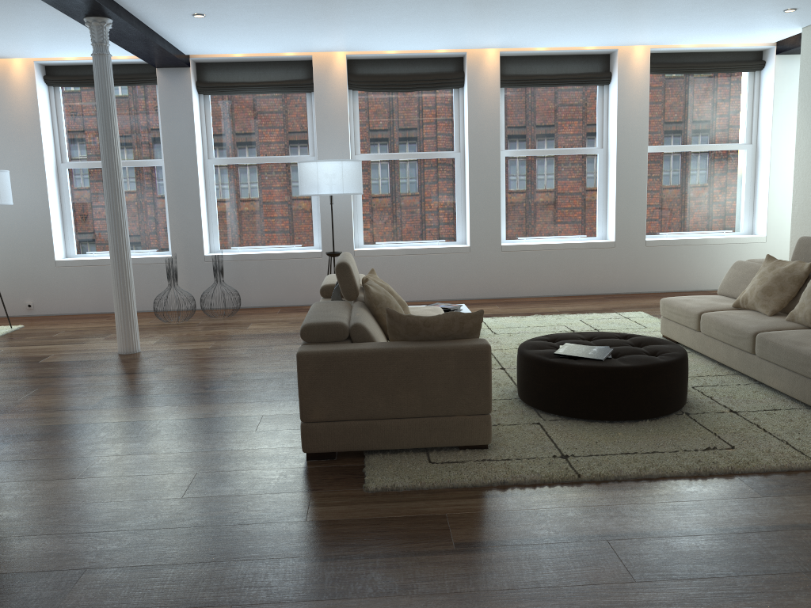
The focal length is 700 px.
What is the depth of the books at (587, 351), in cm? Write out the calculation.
Endpoints: (557, 349), (611, 353)
Real size ≈ 33.2 cm
Size in pixels = sqrt((611 - 557)^2 + (353 - 349)^2) = 54 px
Distance from the camera = focal length * real size / size in pixels = 700 * 33.2 / 54 = 430.4 cm
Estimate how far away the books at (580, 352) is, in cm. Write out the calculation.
Endpoints: (553, 352), (611, 357)
Real size ≈ 35.2 cm
Size in pixels = sqrt((611 - 553)^2 + (357 - 352)^2) = 58 px
Distance from the camera = focal length * real size / size in pixels = 700 * 35.2 / 58 = 424.8 cm
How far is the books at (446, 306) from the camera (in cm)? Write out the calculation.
Endpoints: (424, 305), (462, 306)
Real size ≈ 37.1 cm
Size in pixels = sqrt((462 - 424)^2 + (306 - 305)^2) = 38 px
Distance from the camera = focal length * real size / size in pixels = 700 * 37.1 / 38 = 683.4 cm
